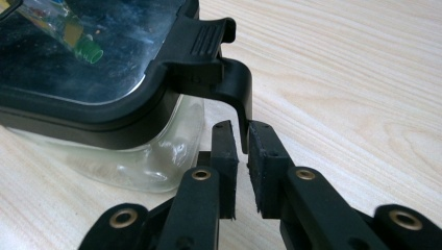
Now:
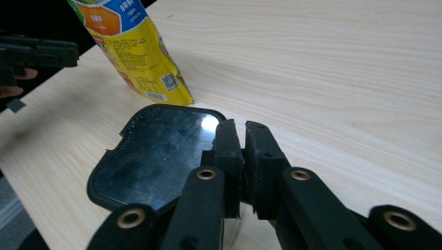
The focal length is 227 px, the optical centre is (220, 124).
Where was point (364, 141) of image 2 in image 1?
[293, 116]
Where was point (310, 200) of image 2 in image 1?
on the gripper
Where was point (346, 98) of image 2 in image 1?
[283, 64]
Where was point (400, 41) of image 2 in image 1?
[348, 11]
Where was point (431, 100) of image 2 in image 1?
[365, 79]
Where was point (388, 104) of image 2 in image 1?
[324, 77]
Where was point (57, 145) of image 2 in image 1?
out of view
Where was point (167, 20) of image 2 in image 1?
out of view
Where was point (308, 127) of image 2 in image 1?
hidden
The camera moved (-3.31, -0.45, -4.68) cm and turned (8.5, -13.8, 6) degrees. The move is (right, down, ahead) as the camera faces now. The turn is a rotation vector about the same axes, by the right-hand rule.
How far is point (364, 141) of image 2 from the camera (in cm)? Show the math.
In image 1: (293, 116)
Lens distortion: small
Corrected for the turn = (293, 116) rotated by (-8.5, 13.8, -6) degrees = (361, 139)
Disparity in x = 361 − 364 = -3 px, too small to triangulate
Depth ≈ 19.5 cm
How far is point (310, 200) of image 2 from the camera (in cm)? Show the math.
In image 1: it moves with the camera, so can't triangulate
Depth ≈ 5.9 cm
